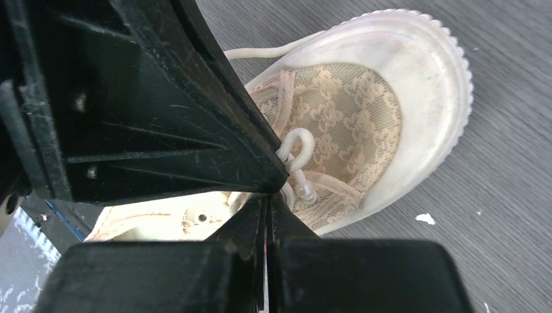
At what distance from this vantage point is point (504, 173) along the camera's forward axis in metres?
0.149

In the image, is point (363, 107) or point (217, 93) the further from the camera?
point (363, 107)

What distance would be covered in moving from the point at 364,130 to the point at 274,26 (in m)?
0.092

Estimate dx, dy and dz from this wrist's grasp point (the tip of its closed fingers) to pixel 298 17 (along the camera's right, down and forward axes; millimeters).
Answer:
(19, -104, 20)

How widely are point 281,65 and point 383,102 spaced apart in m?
0.050

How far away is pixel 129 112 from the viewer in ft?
0.271

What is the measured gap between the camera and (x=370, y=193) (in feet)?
0.429

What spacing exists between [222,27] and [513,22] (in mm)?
161

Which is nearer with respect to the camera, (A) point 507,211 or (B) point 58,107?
(B) point 58,107

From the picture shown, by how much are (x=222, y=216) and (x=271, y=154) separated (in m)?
0.063

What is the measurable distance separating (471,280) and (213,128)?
177mm

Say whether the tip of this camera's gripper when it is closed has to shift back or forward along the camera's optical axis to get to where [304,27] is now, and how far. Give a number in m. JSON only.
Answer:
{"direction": "forward", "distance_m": 0.020}

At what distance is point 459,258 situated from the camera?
0.166m

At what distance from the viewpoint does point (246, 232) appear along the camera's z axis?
0.284 feet

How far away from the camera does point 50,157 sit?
0.238 feet

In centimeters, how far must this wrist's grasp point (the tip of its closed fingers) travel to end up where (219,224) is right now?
3.3

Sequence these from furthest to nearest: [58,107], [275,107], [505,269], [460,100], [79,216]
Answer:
[79,216], [505,269], [275,107], [460,100], [58,107]

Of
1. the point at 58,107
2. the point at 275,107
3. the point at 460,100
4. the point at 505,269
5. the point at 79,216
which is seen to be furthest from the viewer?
the point at 79,216

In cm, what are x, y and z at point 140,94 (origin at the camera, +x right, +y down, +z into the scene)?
(-3.7, -1.8, 7.8)

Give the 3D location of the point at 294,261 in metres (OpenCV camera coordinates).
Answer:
(0.003, 0.012, 0.034)

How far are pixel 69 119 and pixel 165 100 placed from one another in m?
0.024

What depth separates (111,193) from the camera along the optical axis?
9.5cm

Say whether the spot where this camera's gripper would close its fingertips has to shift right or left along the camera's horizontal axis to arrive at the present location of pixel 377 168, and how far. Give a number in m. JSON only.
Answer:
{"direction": "right", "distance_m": 0.049}

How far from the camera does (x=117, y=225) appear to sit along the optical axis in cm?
15.6

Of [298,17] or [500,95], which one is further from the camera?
[298,17]

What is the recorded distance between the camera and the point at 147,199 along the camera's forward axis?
0.101 m

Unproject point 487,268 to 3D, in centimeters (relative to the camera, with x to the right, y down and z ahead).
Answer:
(12.4, 6.3, 16.1)
